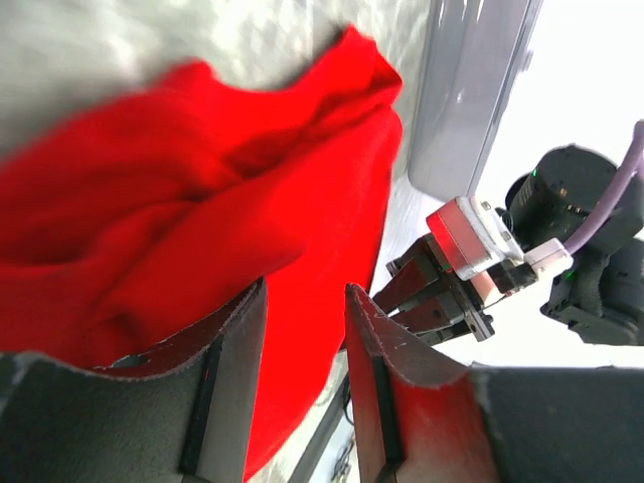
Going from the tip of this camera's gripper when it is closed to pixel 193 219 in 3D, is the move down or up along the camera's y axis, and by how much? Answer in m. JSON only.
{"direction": "up", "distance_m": 0.025}

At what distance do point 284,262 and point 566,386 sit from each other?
136mm

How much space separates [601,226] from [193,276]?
258 millimetres

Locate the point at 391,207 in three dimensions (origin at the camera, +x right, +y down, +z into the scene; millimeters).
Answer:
(93, -47, 516)

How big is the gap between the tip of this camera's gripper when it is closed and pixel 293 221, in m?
0.029

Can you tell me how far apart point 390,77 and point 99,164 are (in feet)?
0.639

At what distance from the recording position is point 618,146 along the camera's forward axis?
0.622 meters

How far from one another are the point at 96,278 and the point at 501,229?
19.4 cm

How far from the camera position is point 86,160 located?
9.9 centimetres

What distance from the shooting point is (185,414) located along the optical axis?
6.4cm

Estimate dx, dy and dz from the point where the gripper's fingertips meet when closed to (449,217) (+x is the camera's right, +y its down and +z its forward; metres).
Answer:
(0.075, -0.032, 0.062)

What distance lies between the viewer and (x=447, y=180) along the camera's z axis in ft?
1.602

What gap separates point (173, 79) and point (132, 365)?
3.53 inches

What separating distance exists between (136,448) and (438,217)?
190 millimetres

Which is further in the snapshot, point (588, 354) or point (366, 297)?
point (588, 354)

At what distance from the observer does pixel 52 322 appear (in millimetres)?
97

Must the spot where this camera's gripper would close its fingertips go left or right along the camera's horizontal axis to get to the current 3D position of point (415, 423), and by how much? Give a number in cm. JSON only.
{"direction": "right", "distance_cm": 1.8}

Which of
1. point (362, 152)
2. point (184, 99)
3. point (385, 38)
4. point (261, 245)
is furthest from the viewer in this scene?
point (385, 38)

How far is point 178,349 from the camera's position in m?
0.083

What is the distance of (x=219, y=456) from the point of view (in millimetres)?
86

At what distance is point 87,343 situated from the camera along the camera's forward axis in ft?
0.347

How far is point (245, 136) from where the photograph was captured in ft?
0.512

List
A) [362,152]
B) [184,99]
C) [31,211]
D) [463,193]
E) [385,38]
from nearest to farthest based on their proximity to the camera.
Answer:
[31,211], [184,99], [362,152], [385,38], [463,193]

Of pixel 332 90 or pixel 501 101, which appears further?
pixel 501 101

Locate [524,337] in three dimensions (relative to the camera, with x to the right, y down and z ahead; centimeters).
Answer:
(44.1, 20.2, 84.5)

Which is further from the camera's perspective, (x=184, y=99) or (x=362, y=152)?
(x=362, y=152)

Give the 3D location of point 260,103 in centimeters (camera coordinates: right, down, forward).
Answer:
(-2.5, -5.7, 16.0)
